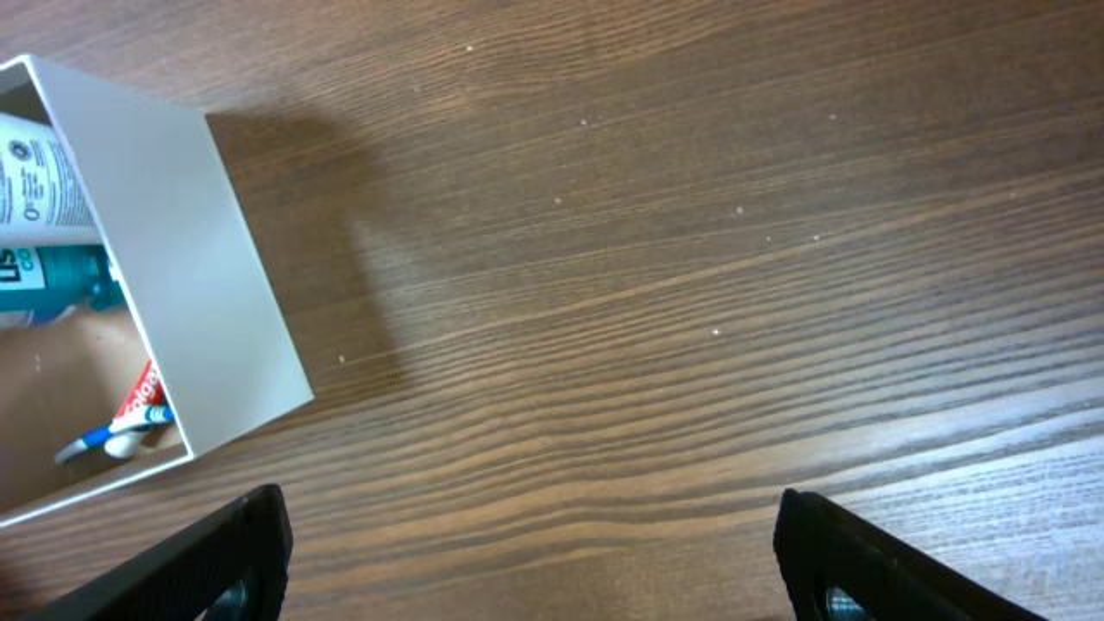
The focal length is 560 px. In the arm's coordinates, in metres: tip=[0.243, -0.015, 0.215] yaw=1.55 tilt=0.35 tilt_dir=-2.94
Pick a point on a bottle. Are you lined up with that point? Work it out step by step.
Bottle: pixel (43, 207)
Where the gripper would land: (580, 335)
Error right in the picture ≈ -0.225 m
Error up in the picture ≈ 0.064 m
Picture right, in the arm's axes = (cos(yaw), sin(yaw)) = (cos(1.55), sin(1.55)) = (0.021, 1.000)
Picture up, in the arm's axes = (-sin(yaw), cos(yaw)) = (-1.000, 0.021)
Move = error right × picture right + error up × picture up = -0.225 × (0.021, 1.000) + 0.064 × (-1.000, 0.021) = (-0.069, -0.224) m
New position = tip + move = (0.243, -0.015) + (-0.069, -0.224) = (0.174, -0.239) m
Distance to move = √((-0.069)² + (-0.224)²) = 0.234 m
Lined up (within 0.02 m)? 0.234 ≥ 0.02, so no
